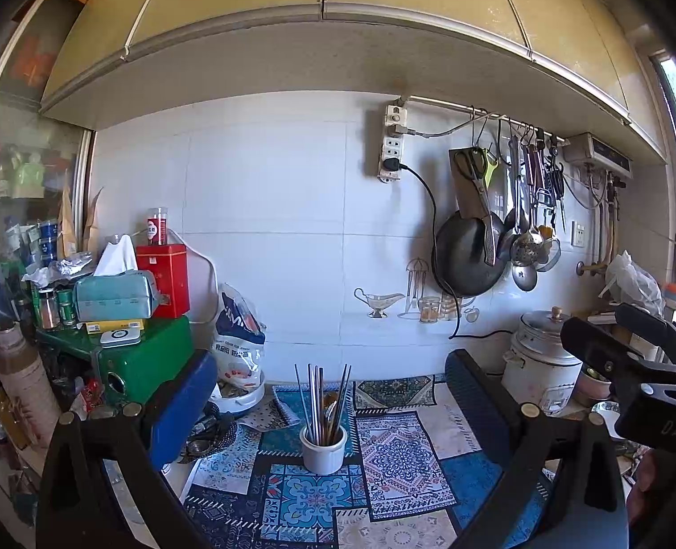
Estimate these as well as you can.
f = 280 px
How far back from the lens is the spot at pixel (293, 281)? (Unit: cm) About 69.6 centimeters.
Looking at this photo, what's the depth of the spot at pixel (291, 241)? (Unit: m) About 0.679 meters.
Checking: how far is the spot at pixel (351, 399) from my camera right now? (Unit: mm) About 737 millimeters.
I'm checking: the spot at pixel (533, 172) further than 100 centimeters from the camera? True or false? False.
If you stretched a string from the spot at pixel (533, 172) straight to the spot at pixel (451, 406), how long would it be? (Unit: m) About 0.697 meters.
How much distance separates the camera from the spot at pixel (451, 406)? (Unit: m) About 0.686 meters.
